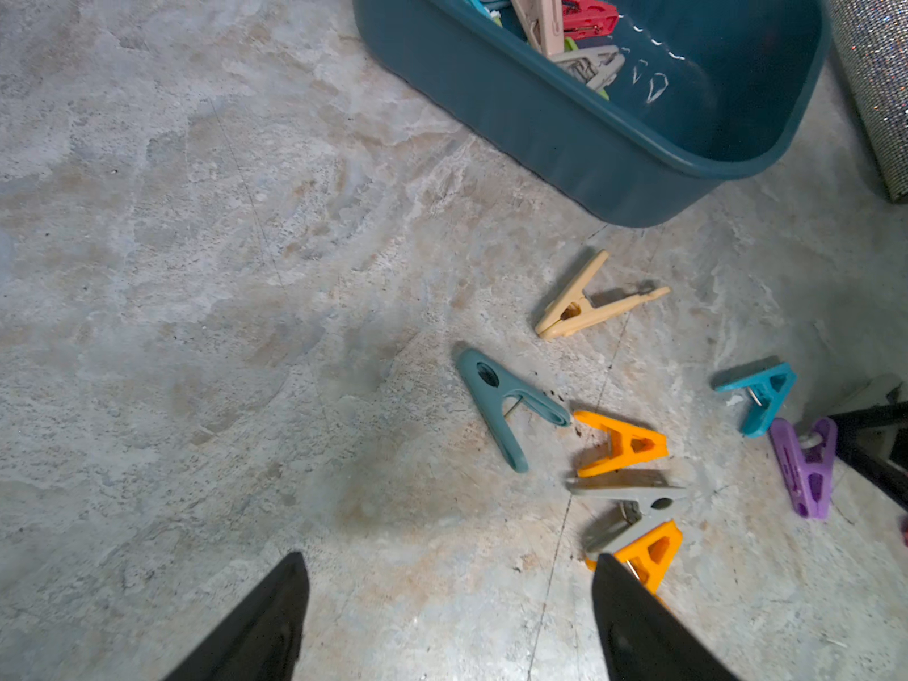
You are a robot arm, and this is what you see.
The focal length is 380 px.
If a sheet slid horizontally across the camera's lens and covered the orange pin seen at (637, 445) before the purple clothespin seen at (807, 466), which side did it come in from, right or left? Left.
If the arm jogs its gripper a bit to the right in the camera image, does that move it away from or toward the purple clothespin seen at (807, 466)? Toward.
